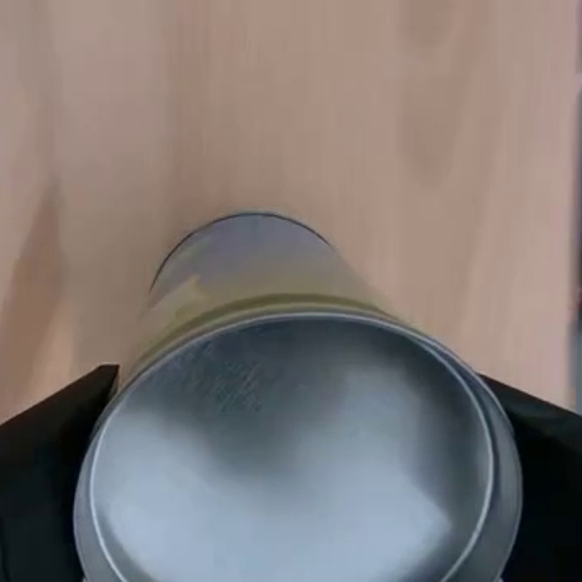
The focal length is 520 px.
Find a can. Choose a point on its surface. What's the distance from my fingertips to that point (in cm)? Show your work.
Where the fingertips would meet: at (283, 384), depth: about 10.9 cm
Can: at (301, 455), depth: about 9.1 cm
Forward = object depth - fingertip depth = 9.1 - 10.9 = -1.8 cm
Right of the fingertips: about 0.1 cm
Down from the fingertips: about 0.9 cm
Straight-line distance = sqrt(forward^2 + right^2 + down^2) = sqrt((-1.8)^2 + 0.1^2 + 0.9^2) = 2.0 cm
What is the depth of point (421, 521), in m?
0.092
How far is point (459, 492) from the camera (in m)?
0.091
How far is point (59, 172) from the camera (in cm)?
16.1
